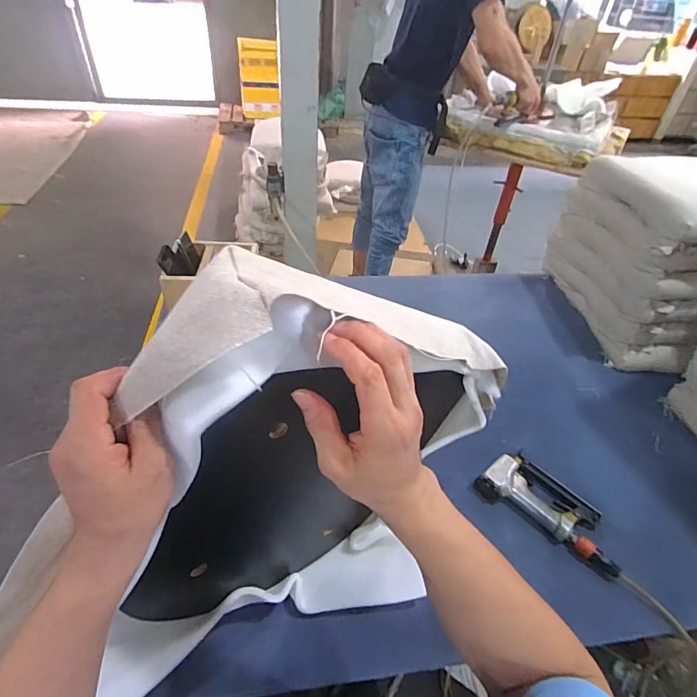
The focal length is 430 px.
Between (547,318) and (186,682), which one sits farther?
(547,318)

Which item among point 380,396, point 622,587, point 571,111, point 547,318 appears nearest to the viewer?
point 380,396

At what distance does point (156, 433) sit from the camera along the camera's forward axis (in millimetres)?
329

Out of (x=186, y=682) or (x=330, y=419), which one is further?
(x=186, y=682)

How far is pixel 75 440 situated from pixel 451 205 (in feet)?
8.015

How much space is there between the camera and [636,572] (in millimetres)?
835

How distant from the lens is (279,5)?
4.382 ft

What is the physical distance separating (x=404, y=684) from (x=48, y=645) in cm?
121.8

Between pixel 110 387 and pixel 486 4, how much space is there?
136.3 cm

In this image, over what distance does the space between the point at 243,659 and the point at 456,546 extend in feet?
1.484

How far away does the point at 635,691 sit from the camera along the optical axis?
1218 mm

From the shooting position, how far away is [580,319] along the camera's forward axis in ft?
4.042

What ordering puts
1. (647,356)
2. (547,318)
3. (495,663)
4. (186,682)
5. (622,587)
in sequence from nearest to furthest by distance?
(495,663) < (186,682) < (622,587) < (647,356) < (547,318)

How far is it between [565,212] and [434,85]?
588 millimetres

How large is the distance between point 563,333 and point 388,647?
91.9cm

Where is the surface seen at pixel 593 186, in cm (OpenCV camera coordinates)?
(65.7, -43.5, 116.2)

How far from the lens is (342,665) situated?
2.071 feet

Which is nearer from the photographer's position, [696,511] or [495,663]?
[495,663]

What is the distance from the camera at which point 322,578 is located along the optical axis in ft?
2.275

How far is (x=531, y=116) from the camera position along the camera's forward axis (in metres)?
1.489

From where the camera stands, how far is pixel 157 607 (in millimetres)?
601

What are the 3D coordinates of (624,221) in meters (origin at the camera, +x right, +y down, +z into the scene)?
(0.669, -0.307, 1.051)

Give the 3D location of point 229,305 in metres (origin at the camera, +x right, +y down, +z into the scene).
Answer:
(-0.081, -0.029, 0.295)
